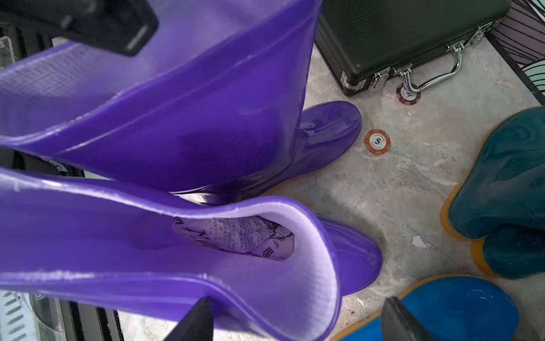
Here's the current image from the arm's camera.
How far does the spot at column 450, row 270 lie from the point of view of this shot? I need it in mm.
324 millimetres
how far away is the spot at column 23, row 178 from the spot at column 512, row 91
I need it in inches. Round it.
24 inches
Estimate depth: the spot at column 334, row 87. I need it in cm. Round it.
41 centimetres
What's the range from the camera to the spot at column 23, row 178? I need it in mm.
106 millimetres
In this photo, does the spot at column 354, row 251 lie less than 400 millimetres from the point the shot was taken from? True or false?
true
